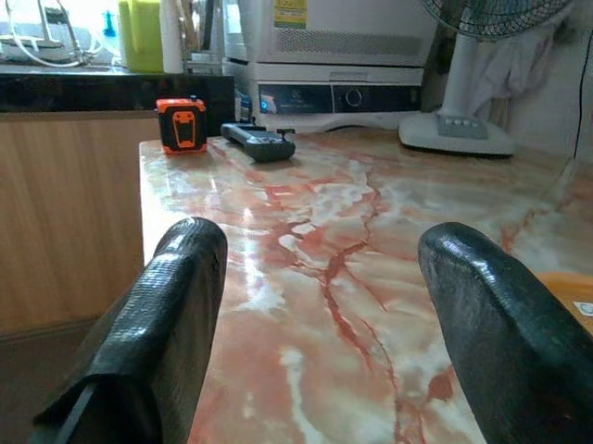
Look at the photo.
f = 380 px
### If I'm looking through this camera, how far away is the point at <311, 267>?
approx. 345 mm

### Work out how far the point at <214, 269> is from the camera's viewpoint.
approx. 90 mm

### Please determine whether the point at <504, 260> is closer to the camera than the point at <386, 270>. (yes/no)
yes

